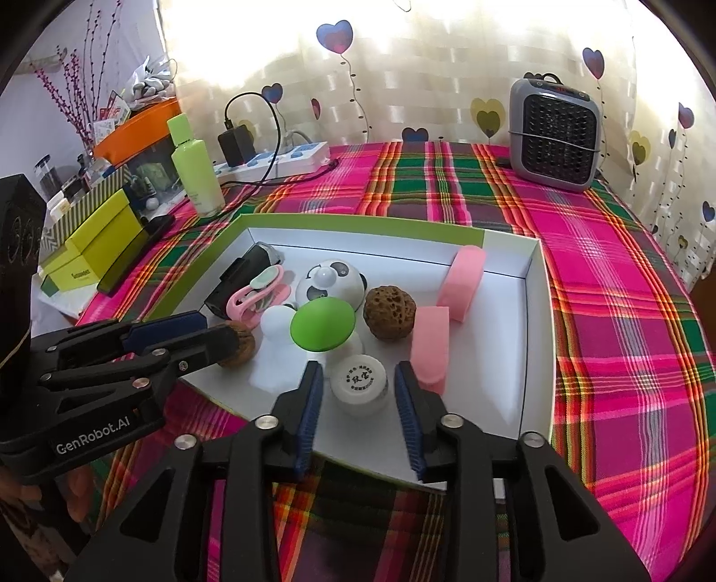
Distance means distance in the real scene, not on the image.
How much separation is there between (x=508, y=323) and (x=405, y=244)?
8.8cm

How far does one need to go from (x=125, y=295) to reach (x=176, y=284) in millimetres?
167

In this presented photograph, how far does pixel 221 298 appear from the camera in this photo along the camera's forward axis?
0.178 m

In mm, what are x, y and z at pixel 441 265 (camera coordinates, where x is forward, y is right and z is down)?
(188, 61, -25)

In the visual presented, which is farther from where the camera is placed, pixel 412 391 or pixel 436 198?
pixel 436 198

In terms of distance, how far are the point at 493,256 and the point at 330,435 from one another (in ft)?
0.479

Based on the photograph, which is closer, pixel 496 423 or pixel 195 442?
pixel 195 442

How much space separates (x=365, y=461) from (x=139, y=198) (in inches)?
26.56

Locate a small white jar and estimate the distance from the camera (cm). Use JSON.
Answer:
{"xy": [359, 388], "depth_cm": 11.9}

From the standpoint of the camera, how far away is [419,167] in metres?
0.321

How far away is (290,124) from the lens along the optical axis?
0.462 metres

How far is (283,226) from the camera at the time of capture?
219 millimetres

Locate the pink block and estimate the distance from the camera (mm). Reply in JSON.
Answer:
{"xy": [430, 347], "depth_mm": 123}

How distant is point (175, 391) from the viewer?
0.155m

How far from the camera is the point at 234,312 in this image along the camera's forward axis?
6.64 inches

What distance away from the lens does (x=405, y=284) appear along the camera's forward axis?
184 mm

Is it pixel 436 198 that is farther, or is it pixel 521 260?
pixel 436 198

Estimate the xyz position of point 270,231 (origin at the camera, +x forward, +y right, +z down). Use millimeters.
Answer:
(229, -75, -61)

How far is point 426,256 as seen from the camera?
0.187 m
